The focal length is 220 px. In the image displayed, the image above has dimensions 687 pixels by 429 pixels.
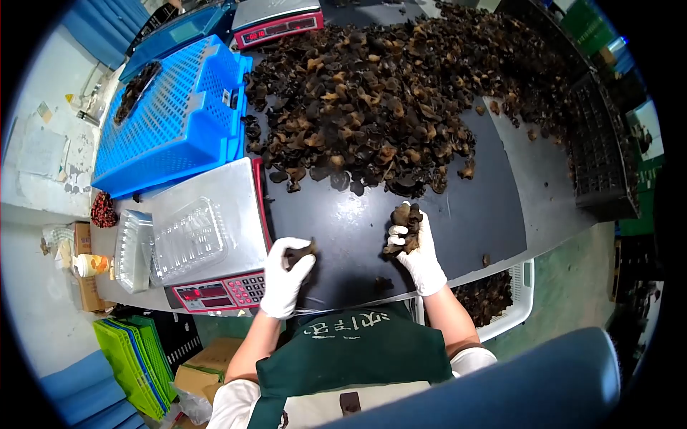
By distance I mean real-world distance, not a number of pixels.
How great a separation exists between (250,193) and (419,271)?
13.33 inches

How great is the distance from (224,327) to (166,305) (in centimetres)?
95.6

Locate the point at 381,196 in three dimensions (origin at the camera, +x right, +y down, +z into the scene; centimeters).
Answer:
(10.2, -4.7, 48.2)

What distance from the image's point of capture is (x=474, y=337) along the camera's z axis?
0.997 ft

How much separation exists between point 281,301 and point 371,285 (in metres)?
0.232

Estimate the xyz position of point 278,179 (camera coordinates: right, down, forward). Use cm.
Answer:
(-13.4, -9.1, 49.9)

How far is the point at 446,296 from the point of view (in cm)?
33.9

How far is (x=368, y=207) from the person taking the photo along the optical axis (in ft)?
1.574

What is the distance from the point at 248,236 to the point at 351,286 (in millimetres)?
242

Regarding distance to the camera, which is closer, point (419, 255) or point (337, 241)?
point (419, 255)

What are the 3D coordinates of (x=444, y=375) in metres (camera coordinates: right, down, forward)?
(0.129, 0.186, 0.185)

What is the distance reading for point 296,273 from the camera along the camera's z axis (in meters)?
0.304

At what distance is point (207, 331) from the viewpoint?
122.7 centimetres

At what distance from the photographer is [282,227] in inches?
19.11

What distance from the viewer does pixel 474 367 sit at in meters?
0.217

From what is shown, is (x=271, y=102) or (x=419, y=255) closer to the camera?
(x=419, y=255)

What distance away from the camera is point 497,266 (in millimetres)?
459

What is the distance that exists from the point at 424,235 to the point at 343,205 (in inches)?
7.53

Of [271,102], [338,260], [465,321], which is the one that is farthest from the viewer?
[271,102]

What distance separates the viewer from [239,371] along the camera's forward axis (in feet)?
0.922

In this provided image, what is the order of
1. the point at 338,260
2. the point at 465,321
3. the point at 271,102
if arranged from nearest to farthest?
the point at 465,321
the point at 338,260
the point at 271,102

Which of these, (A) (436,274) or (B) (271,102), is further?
(B) (271,102)

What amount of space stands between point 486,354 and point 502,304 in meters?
0.788
